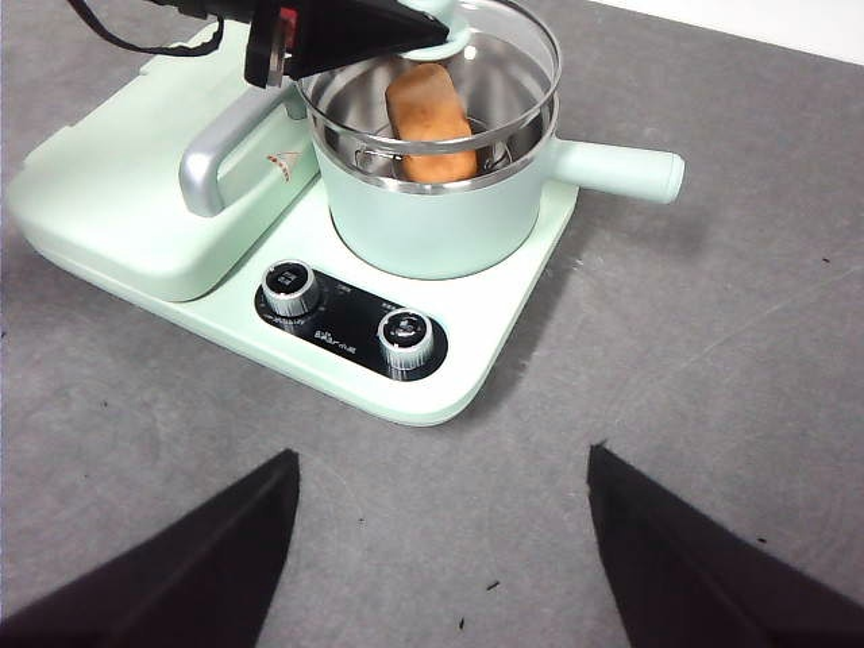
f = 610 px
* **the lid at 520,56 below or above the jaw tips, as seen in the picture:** above
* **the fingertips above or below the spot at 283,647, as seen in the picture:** above
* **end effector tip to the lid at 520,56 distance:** 0.338 meters
